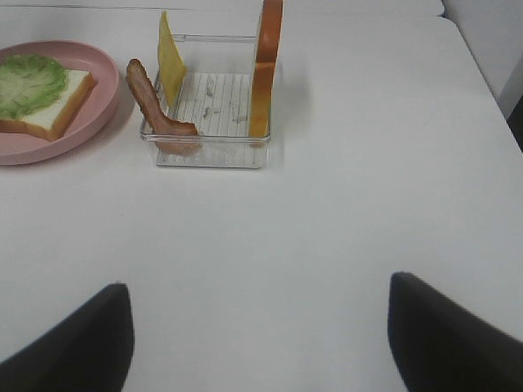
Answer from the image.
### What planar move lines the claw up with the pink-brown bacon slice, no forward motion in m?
0.106 m left and 0.017 m up

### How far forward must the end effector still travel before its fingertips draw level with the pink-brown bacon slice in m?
0.350 m

